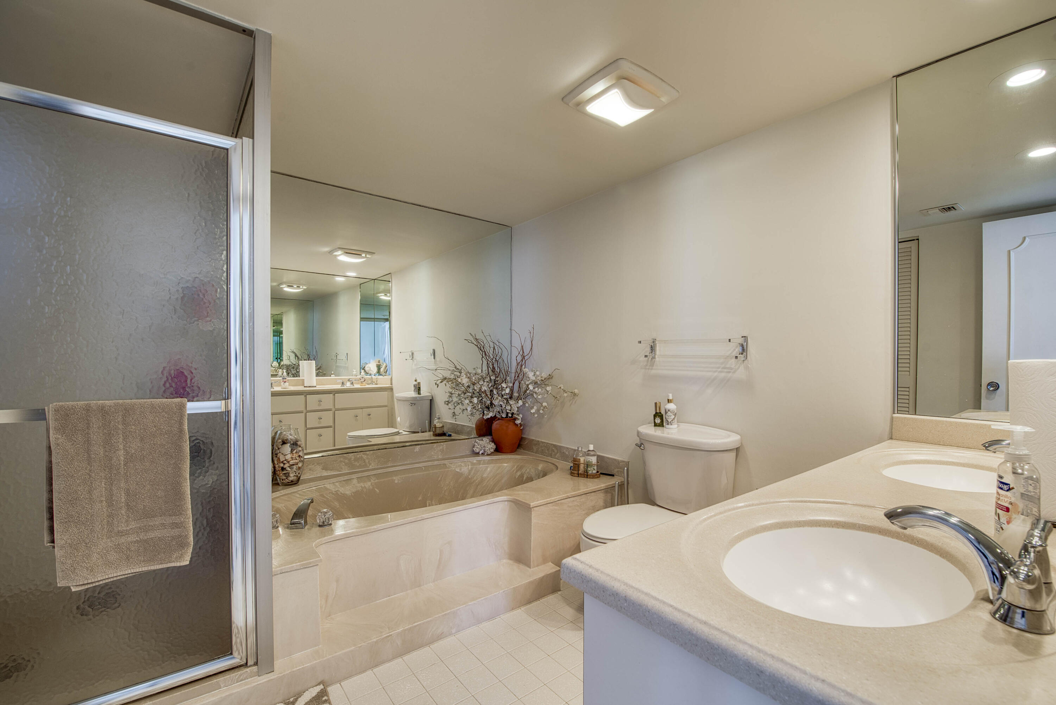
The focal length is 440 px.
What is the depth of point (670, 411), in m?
2.219
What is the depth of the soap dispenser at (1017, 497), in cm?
65.3
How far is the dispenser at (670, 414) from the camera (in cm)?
224.8
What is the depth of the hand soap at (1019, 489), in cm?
65.3
